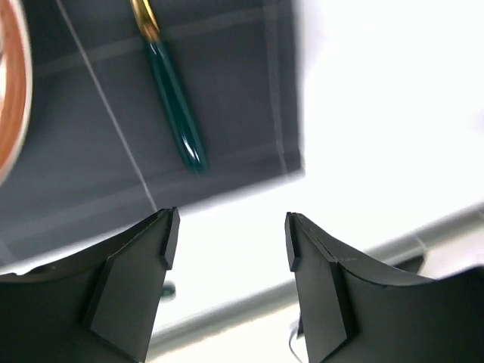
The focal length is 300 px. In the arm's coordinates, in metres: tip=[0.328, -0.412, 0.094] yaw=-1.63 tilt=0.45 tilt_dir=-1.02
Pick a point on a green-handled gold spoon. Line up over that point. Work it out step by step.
Green-handled gold spoon: at (187, 138)
Where the gripper would land: (197, 155)
Error right in the image ≈ -0.006 m
Error up in the image ≈ 0.014 m
Image right, in the arm's axes = (cos(yaw), sin(yaw)) = (cos(-1.63), sin(-1.63)) = (-0.059, -0.998)
Image up, in the arm's axes = (-sin(yaw), cos(yaw)) = (0.998, -0.059)
Move = error right × image right + error up × image up = -0.006 × (-0.059, -0.998) + 0.014 × (0.998, -0.059) = (0.014, 0.005) m
Target = tip + move = (0.328, -0.412) + (0.014, 0.005) = (0.342, -0.407) m
Distance to move = √(0.014² + 0.005²) = 0.015 m
Lined up to begin with (within 0.02 m)? 0.015 < 0.02, so yes
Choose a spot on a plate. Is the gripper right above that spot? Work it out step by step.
Plate: at (16, 63)
Where the gripper would land: (197, 155)
Error right in the image ≈ -0.073 m
Error up in the image ≈ 0.072 m
Image right, in the arm's axes = (cos(yaw), sin(yaw)) = (cos(-1.63), sin(-1.63)) = (-0.059, -0.998)
Image up, in the arm's axes = (-sin(yaw), cos(yaw)) = (0.998, -0.059)
Move = error right × image right + error up × image up = -0.073 × (-0.059, -0.998) + 0.072 × (0.998, -0.059) = (0.076, 0.069) m
Target = tip + move = (0.328, -0.412) + (0.076, 0.069) = (0.404, -0.343) m
Distance to move = √(0.076² + 0.069²) = 0.103 m
Lined up (within 0.02 m)? 0.103 ≥ 0.02, so no
